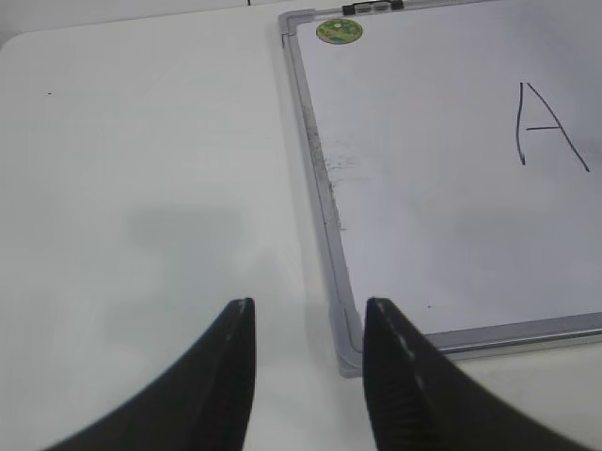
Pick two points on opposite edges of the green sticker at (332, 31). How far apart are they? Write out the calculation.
Real span ~ 5.6 cm
Opposite edges: (316, 31), (362, 31)
Apparent span = 362 - 316 = 46 px
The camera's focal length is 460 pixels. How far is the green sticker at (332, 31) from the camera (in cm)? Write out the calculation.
Depth = focal length * real span / apparent span = 460 * 5.6 / 46 = 56.0 cm
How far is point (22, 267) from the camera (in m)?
0.38
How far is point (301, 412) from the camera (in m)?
0.29
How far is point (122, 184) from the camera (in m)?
0.43
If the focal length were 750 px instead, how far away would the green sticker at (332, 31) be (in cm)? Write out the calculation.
Depth = focal length * real span / apparent span = 750 * 5.6 / 46 = 91.3 cm
